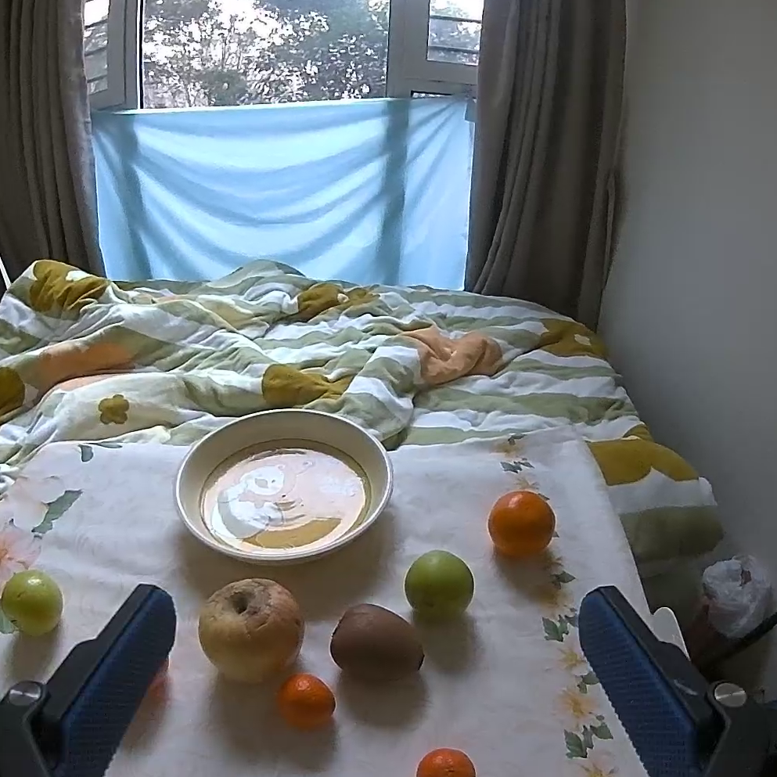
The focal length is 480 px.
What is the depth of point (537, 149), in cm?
114.9
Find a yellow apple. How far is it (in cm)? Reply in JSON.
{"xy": [250, 628], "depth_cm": 27.8}
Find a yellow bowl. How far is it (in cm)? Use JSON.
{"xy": [283, 429], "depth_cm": 50.5}
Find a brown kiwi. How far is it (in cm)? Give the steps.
Location: (376, 642)
Endpoints: (333, 631), (423, 661)
Span in the image = √((423 − 333)² + (661 − 631)²) = 95 px
Actual span ≈ 6.4 cm
Depth = focal length × actual span ÷ span in the image = 480 × 6.4 ÷ 95 = 32.3 cm
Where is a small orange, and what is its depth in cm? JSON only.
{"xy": [307, 701], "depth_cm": 27.0}
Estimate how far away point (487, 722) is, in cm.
28.8
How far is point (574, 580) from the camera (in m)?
0.382
